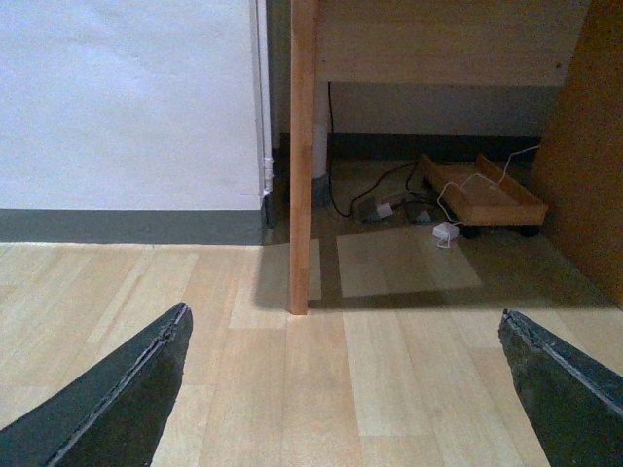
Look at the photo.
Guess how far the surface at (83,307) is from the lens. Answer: 87.0 cm
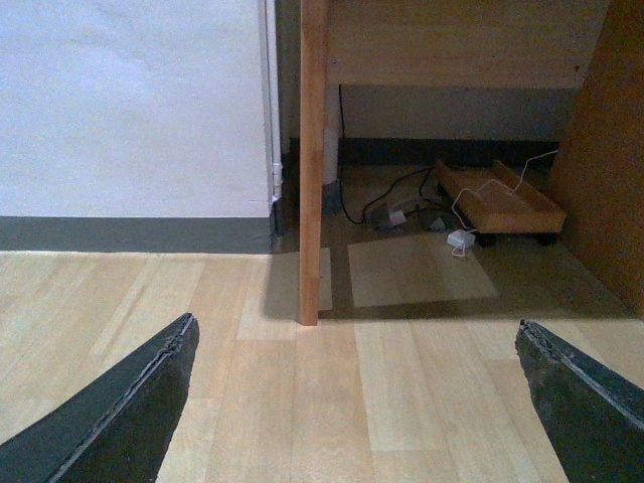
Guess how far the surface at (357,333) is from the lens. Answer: 85.3 cm
